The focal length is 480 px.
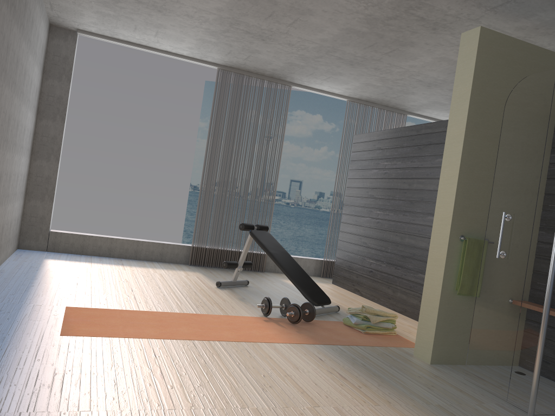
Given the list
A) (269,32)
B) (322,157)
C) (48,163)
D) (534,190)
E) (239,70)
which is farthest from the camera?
(322,157)

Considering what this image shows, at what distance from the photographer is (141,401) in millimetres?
2236

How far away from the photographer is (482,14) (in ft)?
12.8

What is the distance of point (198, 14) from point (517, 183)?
134 inches

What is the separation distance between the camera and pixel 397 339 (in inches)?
162

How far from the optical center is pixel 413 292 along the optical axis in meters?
5.17

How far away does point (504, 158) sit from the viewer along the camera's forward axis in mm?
3187

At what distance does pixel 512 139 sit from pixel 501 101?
63 cm

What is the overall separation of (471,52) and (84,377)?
334 centimetres

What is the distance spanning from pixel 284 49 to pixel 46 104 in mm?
2998

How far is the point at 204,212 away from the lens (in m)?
6.62

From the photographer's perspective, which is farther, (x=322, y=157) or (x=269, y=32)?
(x=322, y=157)

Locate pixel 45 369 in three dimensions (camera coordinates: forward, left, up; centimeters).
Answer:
(244, 118, -82)

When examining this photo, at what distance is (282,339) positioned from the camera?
11.8ft

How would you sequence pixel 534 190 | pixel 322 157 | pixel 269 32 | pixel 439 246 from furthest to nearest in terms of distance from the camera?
pixel 322 157 → pixel 269 32 → pixel 439 246 → pixel 534 190

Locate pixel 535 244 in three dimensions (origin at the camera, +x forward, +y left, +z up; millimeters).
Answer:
(2878, -1547, -219)

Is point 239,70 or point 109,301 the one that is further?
point 239,70

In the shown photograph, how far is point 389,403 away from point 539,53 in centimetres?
289

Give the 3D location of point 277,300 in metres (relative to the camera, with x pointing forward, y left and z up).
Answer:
(5.05, 0.00, -0.98)

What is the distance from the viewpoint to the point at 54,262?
5332 mm

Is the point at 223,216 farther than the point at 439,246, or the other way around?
the point at 223,216

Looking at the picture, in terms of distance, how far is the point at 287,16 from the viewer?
14.8 ft

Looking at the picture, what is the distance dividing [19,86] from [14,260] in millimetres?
1879
